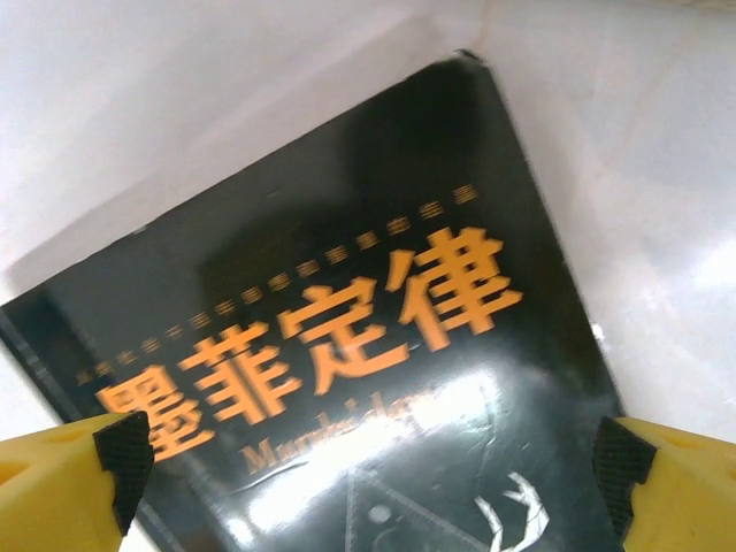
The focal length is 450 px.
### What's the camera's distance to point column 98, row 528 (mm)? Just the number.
78

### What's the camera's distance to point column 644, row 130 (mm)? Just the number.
108

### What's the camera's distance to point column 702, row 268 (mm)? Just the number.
116

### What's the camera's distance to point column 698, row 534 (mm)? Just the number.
66

